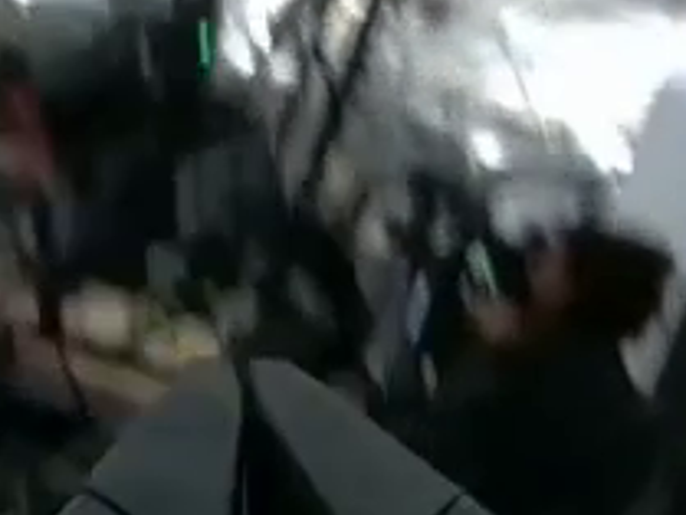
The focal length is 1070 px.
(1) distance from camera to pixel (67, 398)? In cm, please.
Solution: 168.9
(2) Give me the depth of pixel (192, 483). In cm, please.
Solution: 7.6
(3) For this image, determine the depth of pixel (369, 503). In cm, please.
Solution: 7.5
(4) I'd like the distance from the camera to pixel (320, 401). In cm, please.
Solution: 9.3
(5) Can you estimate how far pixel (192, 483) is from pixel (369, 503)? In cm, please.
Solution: 1.2
